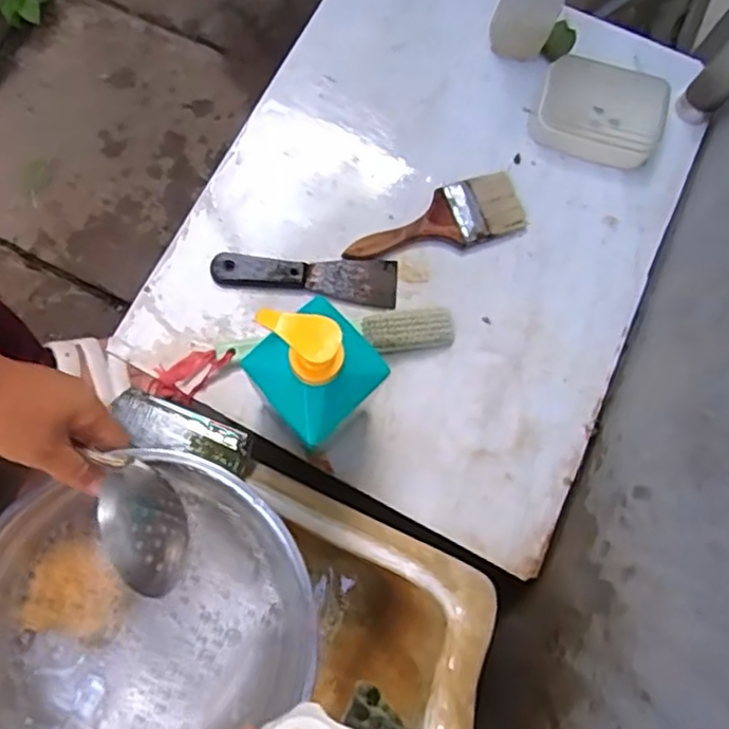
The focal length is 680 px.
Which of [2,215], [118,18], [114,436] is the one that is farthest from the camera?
[118,18]

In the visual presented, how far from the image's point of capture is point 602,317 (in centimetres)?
70.3

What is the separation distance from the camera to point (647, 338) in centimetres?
68.1

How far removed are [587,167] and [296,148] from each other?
1.031 ft

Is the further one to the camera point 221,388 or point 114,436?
point 221,388

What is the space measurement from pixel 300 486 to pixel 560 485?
242 mm

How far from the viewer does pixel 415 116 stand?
731 mm

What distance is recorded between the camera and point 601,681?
44.5cm

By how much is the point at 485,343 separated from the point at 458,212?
0.14 metres

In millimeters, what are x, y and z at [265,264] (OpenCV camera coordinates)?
(-100, -101, 667)

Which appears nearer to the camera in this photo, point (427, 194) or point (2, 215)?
point (427, 194)

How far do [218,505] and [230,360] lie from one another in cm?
15.7

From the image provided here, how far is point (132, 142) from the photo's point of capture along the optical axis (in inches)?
43.80

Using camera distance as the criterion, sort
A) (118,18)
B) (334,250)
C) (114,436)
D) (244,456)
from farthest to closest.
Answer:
(118,18) → (334,250) → (244,456) → (114,436)

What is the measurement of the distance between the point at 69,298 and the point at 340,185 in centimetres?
56.5

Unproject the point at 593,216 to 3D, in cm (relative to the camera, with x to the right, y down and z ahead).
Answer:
(24.1, -15.9, 72.3)

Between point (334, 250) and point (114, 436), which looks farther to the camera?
point (334, 250)

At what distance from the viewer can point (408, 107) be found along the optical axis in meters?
0.73

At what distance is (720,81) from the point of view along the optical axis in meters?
0.70

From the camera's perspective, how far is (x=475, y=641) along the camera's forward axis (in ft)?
1.78

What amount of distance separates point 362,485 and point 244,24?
91.1 cm

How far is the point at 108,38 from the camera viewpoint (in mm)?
1179

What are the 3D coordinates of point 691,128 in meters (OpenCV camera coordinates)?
(0.362, -0.264, 0.754)
